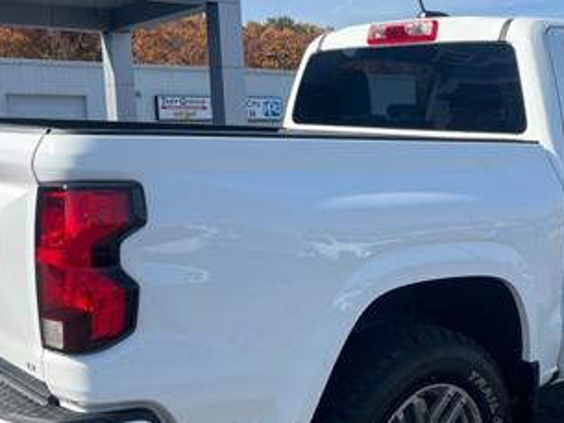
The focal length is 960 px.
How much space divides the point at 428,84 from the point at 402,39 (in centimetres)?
28

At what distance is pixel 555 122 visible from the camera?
12.4 feet

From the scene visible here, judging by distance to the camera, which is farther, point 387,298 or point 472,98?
point 472,98

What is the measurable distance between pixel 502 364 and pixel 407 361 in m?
0.70

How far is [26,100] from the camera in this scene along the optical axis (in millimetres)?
30371

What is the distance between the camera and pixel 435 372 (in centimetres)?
321

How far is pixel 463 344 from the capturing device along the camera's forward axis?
10.8ft

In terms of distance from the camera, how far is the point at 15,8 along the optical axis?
22.3 m

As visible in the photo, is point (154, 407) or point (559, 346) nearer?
point (154, 407)

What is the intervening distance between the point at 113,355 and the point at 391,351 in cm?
96

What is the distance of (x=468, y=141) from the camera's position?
3410 mm

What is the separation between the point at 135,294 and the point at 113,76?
71.9 feet

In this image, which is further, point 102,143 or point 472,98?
point 472,98

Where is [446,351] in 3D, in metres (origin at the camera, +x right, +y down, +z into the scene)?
(0.56, 0.48, 3.22)

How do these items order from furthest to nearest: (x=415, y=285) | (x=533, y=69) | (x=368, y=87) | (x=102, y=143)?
(x=368, y=87)
(x=533, y=69)
(x=415, y=285)
(x=102, y=143)

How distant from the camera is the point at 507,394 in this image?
351cm

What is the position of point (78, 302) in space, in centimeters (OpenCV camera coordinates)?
(-54, 24, 261)

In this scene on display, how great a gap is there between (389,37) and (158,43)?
206ft

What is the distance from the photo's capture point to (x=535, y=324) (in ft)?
11.6

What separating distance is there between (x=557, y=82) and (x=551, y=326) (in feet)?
3.34

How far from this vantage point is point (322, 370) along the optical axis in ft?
9.67

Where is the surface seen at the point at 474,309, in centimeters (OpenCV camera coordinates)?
(74, 38, 361)

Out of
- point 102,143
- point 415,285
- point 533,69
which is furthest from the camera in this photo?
point 533,69
